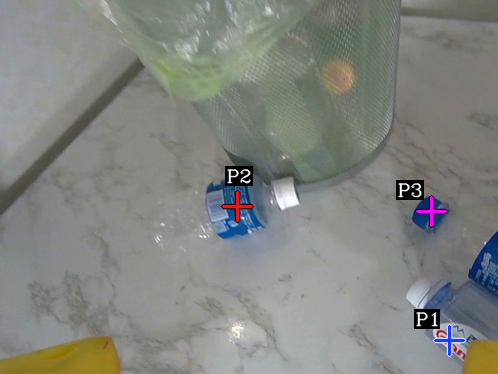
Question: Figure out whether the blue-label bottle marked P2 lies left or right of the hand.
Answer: Left.

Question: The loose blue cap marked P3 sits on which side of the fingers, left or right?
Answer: Right.

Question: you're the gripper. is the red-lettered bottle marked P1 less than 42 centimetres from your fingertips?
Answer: Yes.

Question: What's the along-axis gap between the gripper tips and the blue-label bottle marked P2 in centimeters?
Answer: 25.2 centimetres.

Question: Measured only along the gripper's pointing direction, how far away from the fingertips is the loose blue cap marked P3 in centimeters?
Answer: 22.3 centimetres.

